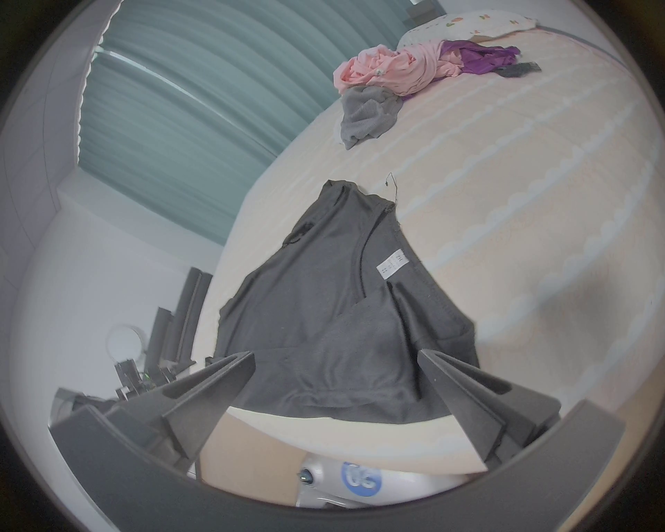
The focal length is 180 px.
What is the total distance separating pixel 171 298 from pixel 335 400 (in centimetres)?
253.1

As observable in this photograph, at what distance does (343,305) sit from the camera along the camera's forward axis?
0.666 feet

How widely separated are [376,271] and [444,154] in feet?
0.59

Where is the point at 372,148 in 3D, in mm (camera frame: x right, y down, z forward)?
(79, -230, 310)

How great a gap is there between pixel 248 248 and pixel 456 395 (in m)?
0.65

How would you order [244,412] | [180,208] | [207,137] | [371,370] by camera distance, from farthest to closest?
[180,208] → [207,137] → [244,412] → [371,370]

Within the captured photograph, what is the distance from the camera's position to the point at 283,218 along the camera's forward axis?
465mm

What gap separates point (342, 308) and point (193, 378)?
6.45 inches

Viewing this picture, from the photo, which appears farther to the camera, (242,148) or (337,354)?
(242,148)

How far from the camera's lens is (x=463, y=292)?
0.422ft

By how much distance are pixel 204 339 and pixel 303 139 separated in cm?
109.3

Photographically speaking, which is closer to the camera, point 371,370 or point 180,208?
point 371,370

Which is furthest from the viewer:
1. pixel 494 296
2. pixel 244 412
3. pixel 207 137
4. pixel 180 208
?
pixel 180 208

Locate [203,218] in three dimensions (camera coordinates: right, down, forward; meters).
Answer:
(-1.696, -0.617, 2.003)

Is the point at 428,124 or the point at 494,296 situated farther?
the point at 428,124

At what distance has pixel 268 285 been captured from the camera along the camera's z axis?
35.7 centimetres

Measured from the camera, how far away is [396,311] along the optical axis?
153 millimetres

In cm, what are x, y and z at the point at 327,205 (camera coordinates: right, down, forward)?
(-0.9, -10.2, 29.7)

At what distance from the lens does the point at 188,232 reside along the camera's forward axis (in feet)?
6.77

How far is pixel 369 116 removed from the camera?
31.2cm

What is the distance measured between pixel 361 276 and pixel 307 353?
0.12 meters

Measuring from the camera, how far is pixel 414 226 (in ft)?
0.61

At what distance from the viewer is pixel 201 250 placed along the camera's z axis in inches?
84.45
